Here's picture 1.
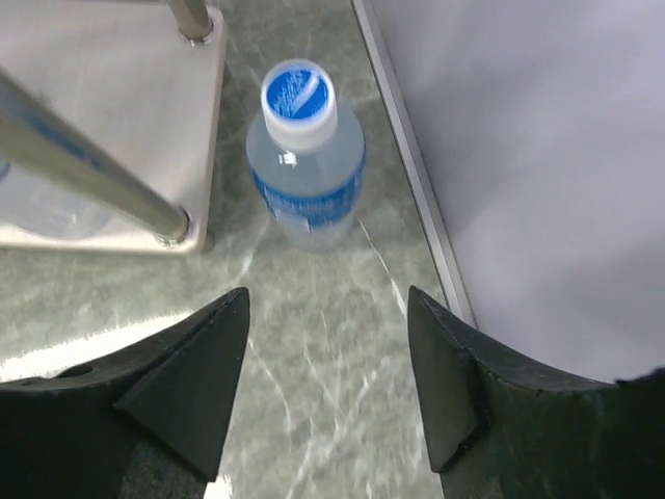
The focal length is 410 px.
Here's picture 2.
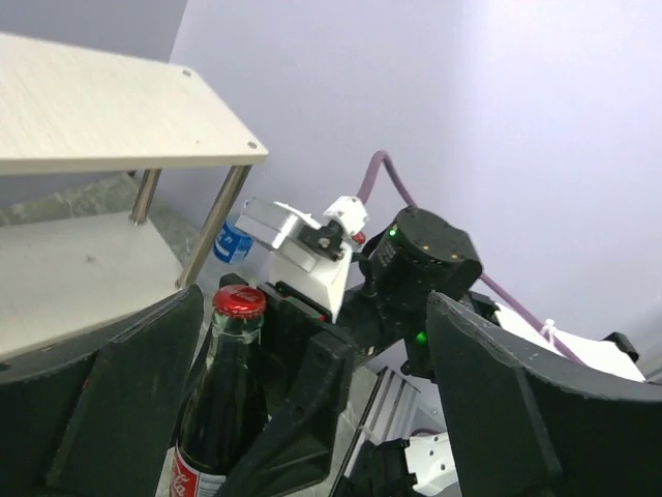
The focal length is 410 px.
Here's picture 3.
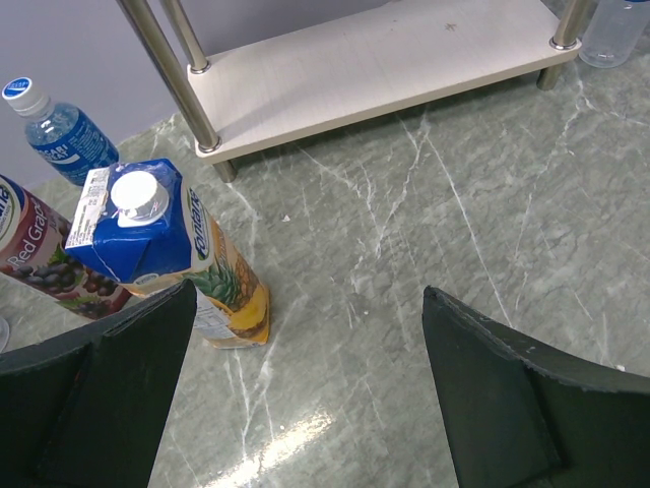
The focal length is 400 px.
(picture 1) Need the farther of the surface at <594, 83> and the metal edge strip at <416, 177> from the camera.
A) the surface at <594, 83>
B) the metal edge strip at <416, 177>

B

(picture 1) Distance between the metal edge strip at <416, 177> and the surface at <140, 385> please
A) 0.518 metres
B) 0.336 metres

B

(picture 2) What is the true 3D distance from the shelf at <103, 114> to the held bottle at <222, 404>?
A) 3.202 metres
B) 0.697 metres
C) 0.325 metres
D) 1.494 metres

C

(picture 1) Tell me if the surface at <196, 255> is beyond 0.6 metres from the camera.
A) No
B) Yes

A

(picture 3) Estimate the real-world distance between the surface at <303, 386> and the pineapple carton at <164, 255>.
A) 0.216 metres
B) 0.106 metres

A

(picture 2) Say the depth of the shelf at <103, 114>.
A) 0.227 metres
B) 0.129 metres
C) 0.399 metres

C

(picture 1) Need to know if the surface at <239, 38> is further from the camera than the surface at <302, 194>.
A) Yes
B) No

A

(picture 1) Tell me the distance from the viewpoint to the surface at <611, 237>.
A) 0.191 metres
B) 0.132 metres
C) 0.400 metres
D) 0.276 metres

A

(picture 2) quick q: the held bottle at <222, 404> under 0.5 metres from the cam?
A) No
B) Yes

B

